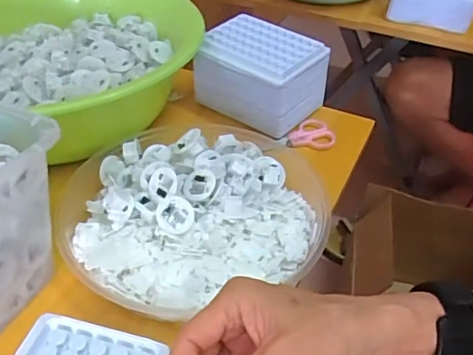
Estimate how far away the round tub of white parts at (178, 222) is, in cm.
46.1
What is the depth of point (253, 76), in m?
0.55
